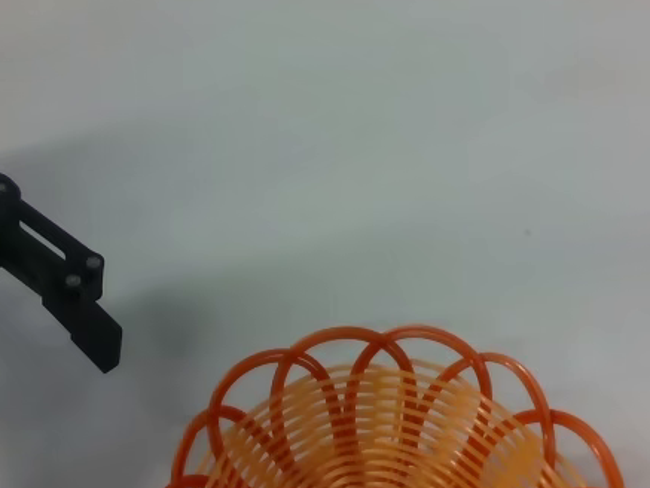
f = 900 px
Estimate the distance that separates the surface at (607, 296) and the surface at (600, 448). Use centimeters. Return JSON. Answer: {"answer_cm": 10.4}
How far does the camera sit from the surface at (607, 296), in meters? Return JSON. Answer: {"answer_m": 0.325}
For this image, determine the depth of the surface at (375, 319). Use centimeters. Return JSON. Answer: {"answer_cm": 33.4}
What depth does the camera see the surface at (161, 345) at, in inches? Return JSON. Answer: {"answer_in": 13.4}
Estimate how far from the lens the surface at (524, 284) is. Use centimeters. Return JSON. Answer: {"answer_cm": 33.5}
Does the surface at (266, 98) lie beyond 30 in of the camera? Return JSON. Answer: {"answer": false}
